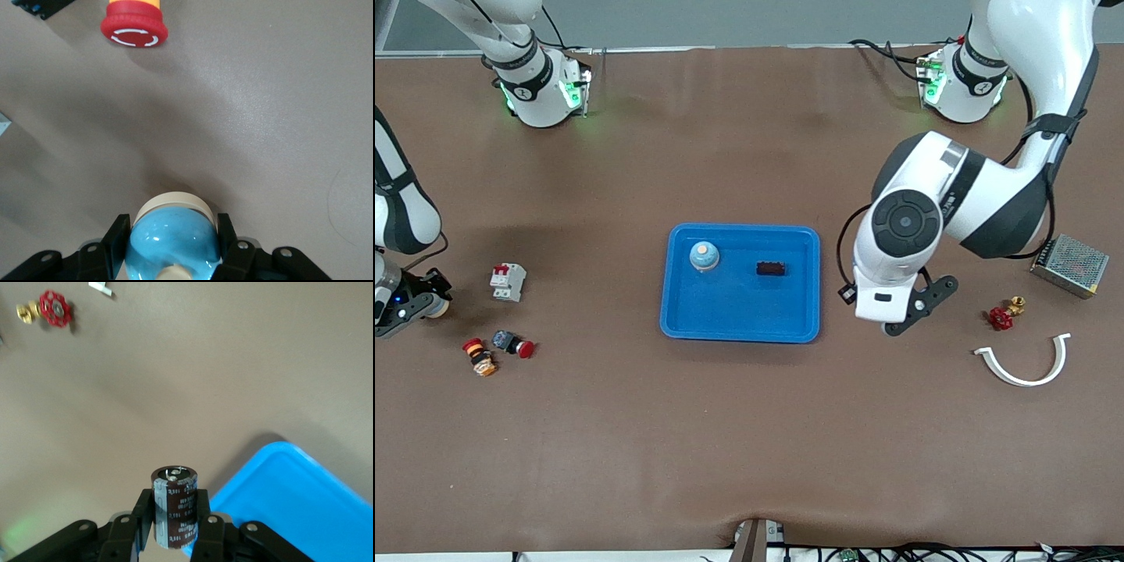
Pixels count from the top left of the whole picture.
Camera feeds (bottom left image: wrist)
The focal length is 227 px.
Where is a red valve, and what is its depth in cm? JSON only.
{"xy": [54, 308], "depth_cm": 34.2}
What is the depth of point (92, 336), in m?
0.375
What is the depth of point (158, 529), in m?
0.143
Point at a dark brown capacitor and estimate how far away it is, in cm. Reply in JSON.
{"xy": [175, 515], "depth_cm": 13.7}
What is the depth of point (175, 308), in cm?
33.8
